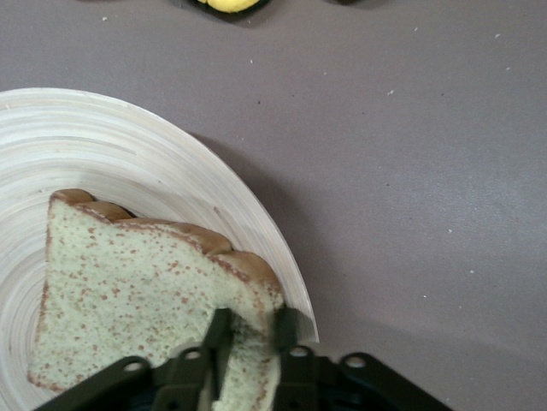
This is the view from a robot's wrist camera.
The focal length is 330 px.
[INFO] closer to viewer the point at <226, 297> vs the point at <352, 228>: point at <226, 297>
[INFO] camera range to the point at <363, 356> (inches): 4.3
[INFO] depth to the point at <523, 383> (inches): 7.2
[INFO] farther from viewpoint the point at <510, 166> vs the point at <63, 38>: point at <63, 38>
